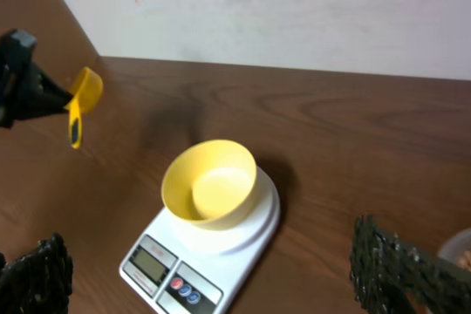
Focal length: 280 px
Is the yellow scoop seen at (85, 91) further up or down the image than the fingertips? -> Up.
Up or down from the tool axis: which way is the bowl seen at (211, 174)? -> Down.
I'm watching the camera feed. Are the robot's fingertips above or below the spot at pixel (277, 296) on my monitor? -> Above.
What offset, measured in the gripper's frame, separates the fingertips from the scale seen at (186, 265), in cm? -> 2.1 cm left, 19.2 cm down, 18.4 cm forward.
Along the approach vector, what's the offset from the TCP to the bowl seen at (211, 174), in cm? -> 27.2 cm.
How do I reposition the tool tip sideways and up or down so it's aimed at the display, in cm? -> 6.9 cm left, 20.8 cm down.
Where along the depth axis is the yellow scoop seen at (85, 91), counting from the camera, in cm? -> 36.8 cm.
